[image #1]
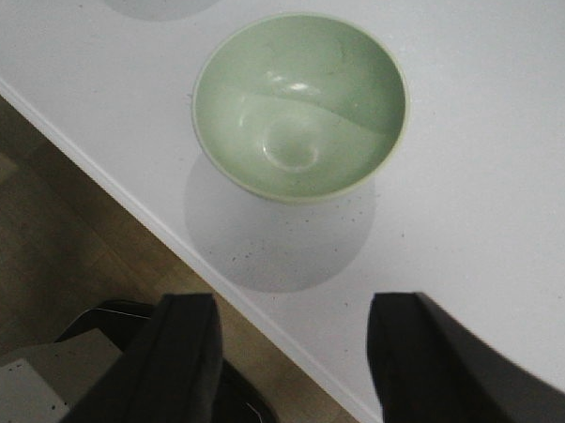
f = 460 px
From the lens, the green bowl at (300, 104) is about 339 mm away.
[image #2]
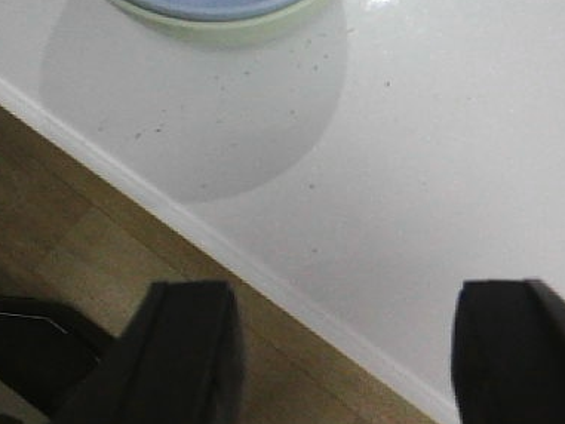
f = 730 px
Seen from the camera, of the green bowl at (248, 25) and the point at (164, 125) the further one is the point at (164, 125).
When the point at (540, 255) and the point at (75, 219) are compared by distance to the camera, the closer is the point at (540, 255).
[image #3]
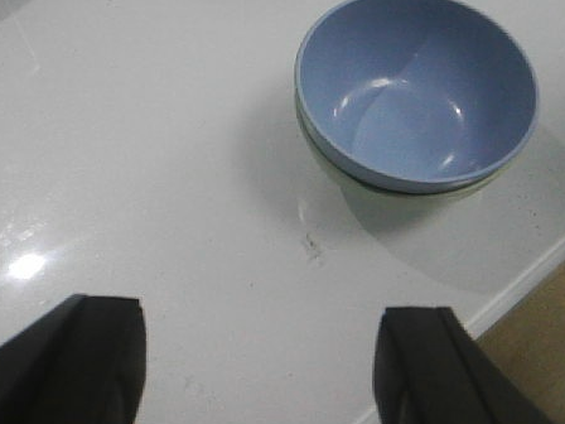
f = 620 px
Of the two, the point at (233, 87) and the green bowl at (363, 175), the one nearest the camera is the green bowl at (363, 175).
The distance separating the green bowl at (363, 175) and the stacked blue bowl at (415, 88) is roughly 102 mm.
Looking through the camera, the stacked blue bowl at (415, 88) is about 400 mm away.
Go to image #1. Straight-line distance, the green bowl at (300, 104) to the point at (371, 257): 122 mm.
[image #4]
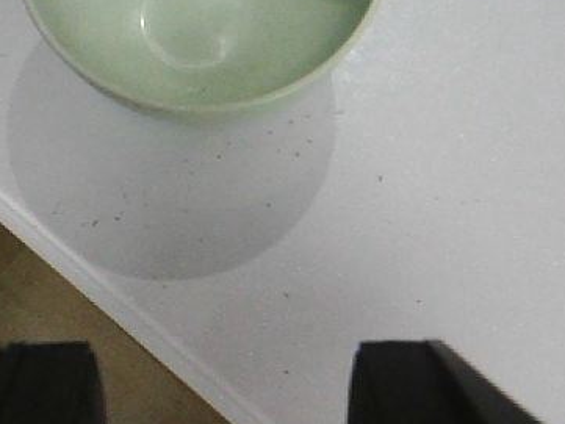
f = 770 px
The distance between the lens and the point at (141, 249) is 306 mm.
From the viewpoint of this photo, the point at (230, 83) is 314 mm away.
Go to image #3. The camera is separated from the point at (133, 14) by 467 mm.
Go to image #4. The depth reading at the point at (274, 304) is 305 mm.
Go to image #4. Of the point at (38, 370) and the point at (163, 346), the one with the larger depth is the point at (163, 346).
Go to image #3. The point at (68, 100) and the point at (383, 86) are 220 mm apart.
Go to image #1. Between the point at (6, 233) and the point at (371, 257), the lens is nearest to the point at (371, 257).
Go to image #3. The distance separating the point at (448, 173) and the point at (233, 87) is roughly 159 mm.
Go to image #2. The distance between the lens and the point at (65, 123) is 333 mm.
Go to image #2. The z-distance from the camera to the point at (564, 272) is 315 mm.
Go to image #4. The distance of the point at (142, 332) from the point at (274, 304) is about 53 mm.
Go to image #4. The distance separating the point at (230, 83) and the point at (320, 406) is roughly 132 mm.
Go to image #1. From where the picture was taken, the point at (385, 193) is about 332 mm away.
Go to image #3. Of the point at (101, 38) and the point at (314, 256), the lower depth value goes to the point at (314, 256).
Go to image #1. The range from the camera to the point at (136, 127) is 354 mm.
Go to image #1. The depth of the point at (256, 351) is 1131 mm.
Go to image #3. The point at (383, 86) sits 403 mm from the camera.
